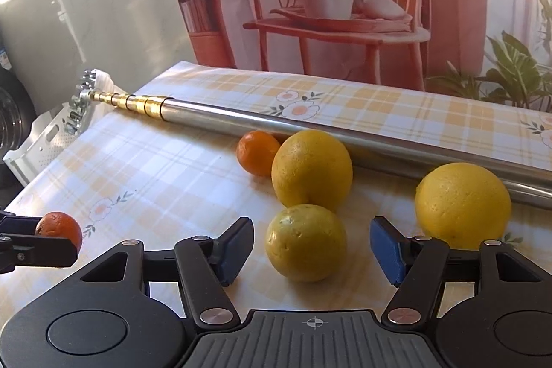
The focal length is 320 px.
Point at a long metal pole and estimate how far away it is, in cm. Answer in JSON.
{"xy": [530, 185], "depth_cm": 18.0}
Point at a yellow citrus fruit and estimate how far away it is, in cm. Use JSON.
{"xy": [462, 203], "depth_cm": 15.6}
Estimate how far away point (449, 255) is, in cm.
8.9
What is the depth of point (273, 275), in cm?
19.1
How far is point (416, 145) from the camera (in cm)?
22.2
